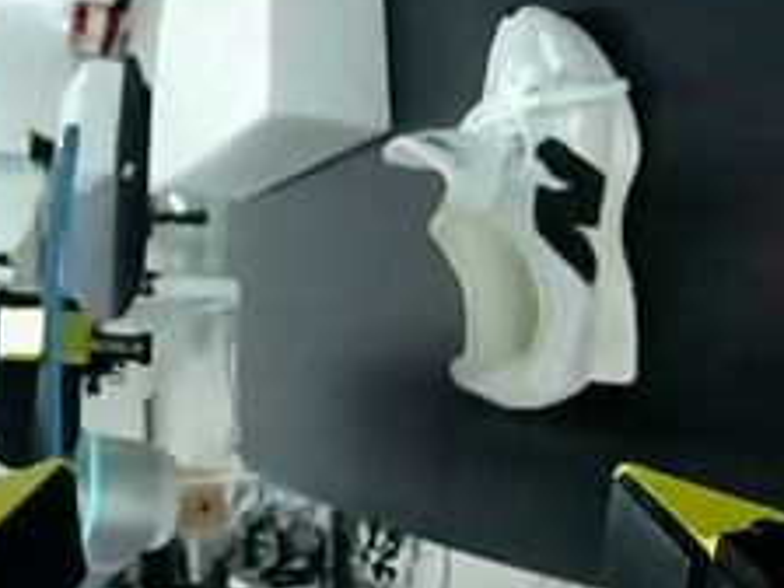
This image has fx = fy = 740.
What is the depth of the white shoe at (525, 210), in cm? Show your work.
Actual size: about 14.1 cm
Edge pixels: (436, 238), (630, 178)
Size in the image = sqrt((630 - 436)^2 + (238 - 178)^2) = 203 px
Depth = focal length * actual size / size in the image = 740 * 14.1 / 203 = 51.4 cm
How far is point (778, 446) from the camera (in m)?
0.371
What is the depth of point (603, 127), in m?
0.480
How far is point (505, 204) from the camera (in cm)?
45.5
